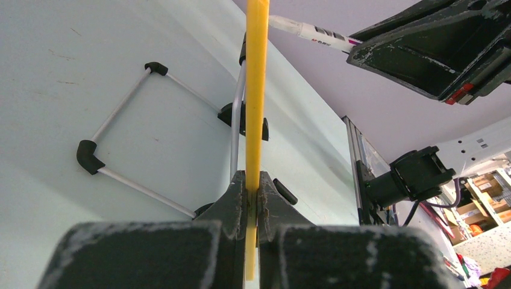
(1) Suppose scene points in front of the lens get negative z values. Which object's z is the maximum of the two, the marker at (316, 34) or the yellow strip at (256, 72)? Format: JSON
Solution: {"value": "the yellow strip"}
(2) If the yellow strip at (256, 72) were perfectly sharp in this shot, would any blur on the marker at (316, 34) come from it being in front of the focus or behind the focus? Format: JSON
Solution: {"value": "behind the focus"}
